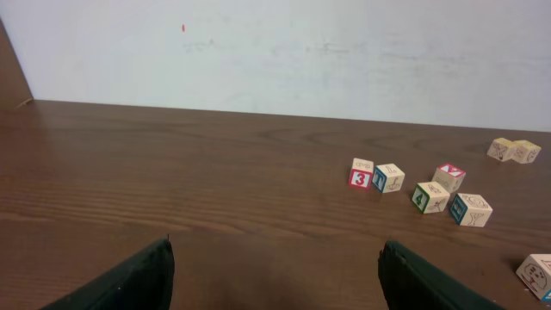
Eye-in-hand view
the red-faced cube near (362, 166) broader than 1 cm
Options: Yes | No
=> Yes
